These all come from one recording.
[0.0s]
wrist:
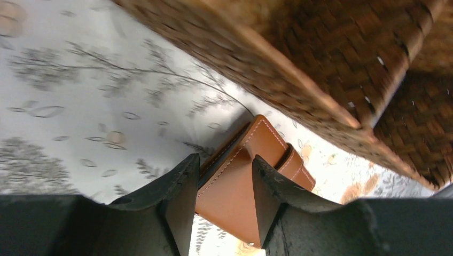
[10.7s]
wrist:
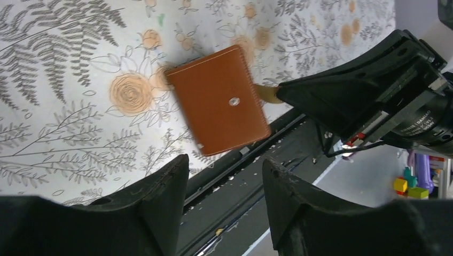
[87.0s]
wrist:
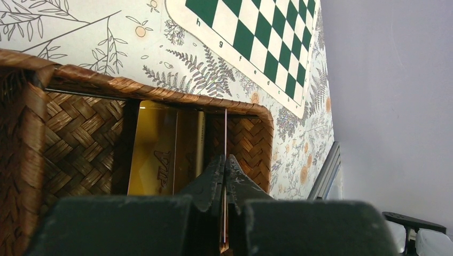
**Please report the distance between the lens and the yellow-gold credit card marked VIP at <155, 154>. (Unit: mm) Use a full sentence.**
The picture puts the yellow-gold credit card marked VIP at <155, 154> at a depth of 168 millimetres.

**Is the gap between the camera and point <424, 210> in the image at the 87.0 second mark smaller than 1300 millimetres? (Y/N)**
Y

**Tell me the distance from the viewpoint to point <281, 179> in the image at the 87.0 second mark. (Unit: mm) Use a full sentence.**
From the lens, point <281, 179> in the image at the 87.0 second mark is about 390 millimetres away.

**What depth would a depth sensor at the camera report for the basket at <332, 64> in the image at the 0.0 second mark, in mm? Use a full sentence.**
The basket at <332, 64> in the image at the 0.0 second mark sits 115 millimetres from the camera.

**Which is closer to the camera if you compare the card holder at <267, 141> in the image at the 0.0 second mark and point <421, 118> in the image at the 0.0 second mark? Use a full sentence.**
Of the card holder at <267, 141> in the image at the 0.0 second mark and point <421, 118> in the image at the 0.0 second mark, the one in front from the camera's view is the card holder at <267, 141> in the image at the 0.0 second mark.

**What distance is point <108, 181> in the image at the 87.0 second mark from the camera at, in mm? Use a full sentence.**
Seen from the camera, point <108, 181> in the image at the 87.0 second mark lies at a depth of 159 millimetres.

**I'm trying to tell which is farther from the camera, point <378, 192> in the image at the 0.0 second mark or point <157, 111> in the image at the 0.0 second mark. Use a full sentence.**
Of the two, point <378, 192> in the image at the 0.0 second mark and point <157, 111> in the image at the 0.0 second mark, the farther is point <378, 192> in the image at the 0.0 second mark.

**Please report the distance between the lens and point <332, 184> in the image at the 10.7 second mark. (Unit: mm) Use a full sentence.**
Seen from the camera, point <332, 184> in the image at the 10.7 second mark lies at a depth of 464 millimetres.

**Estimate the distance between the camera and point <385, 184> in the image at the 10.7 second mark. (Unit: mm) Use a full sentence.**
From where the picture was taken, point <385, 184> in the image at the 10.7 second mark is about 641 millimetres away.

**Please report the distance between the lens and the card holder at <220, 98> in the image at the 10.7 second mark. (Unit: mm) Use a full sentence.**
Measured from the camera, the card holder at <220, 98> in the image at the 10.7 second mark is 234 millimetres away.

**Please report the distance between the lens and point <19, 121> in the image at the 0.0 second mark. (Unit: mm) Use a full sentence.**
From where the picture was taken, point <19, 121> in the image at the 0.0 second mark is about 100 millimetres away.

